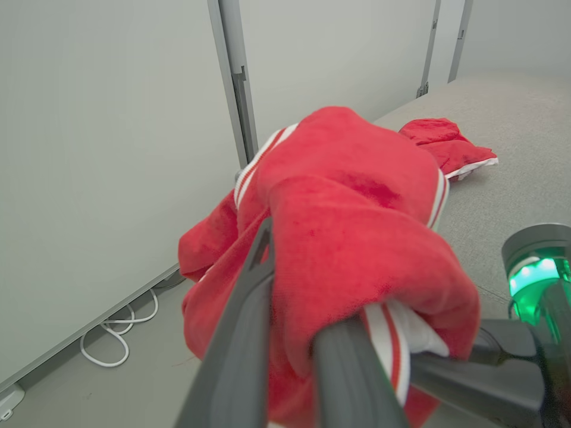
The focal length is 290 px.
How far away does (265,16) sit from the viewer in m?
0.662

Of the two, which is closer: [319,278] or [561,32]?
[319,278]

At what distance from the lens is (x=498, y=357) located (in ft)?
0.369

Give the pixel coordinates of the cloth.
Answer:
[345, 226]

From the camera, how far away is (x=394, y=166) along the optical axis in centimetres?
10.4

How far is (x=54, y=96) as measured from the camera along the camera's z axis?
0.461 metres

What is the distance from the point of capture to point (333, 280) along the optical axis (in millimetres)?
67

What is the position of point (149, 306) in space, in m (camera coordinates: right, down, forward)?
(-0.357, 0.243, 0.777)

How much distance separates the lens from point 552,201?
40.3 centimetres

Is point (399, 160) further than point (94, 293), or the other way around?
point (94, 293)

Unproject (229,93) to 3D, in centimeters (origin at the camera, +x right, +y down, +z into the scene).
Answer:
(-13.2, -29.0, 68.7)

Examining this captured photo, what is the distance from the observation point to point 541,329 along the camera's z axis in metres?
0.112

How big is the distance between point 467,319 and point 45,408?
841 mm

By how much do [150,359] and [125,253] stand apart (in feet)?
0.810

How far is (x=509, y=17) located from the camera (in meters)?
1.021

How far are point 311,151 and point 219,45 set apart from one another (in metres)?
0.645

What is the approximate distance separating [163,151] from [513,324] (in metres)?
0.651

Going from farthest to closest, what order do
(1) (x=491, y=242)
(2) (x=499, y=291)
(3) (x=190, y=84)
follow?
(3) (x=190, y=84) > (1) (x=491, y=242) > (2) (x=499, y=291)
